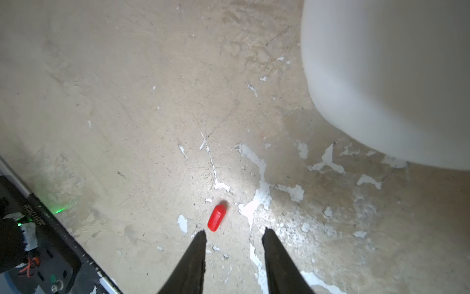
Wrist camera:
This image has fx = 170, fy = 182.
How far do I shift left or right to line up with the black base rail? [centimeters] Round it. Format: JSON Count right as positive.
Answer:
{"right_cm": -25}
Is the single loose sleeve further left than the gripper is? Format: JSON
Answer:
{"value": true}
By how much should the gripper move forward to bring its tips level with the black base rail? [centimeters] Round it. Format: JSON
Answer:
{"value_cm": 8}
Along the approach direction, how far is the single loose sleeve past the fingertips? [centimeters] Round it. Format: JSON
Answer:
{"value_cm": 5}
